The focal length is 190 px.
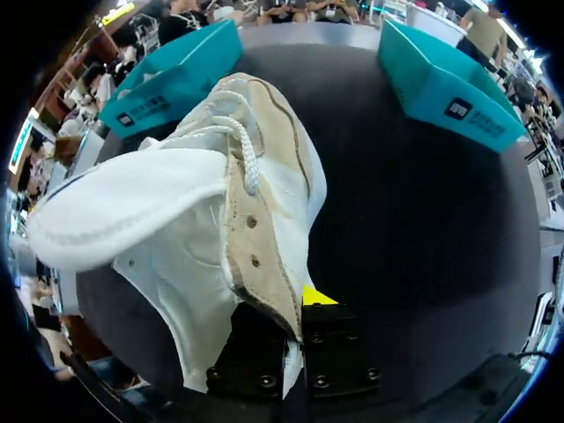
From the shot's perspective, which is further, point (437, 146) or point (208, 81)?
point (208, 81)

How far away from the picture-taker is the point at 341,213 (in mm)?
249

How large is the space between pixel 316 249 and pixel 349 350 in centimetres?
18.3

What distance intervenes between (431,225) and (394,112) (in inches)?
8.95

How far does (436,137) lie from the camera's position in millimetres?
266

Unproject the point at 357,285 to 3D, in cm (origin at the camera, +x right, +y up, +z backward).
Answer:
(8.3, -9.1, -22.3)

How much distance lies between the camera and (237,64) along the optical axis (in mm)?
369

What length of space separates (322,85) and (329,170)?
21.1 cm

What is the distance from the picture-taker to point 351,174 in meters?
0.26

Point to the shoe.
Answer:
(264, 229)

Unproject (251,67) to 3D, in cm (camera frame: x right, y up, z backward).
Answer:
(-11.2, 38.8, -35.7)

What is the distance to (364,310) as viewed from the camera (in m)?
0.21

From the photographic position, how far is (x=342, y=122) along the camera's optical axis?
286 millimetres

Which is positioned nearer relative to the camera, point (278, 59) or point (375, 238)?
point (375, 238)

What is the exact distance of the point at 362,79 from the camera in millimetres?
315

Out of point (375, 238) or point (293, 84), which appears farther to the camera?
point (293, 84)

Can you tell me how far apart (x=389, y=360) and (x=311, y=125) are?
0.40 metres

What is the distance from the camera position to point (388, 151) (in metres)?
0.27
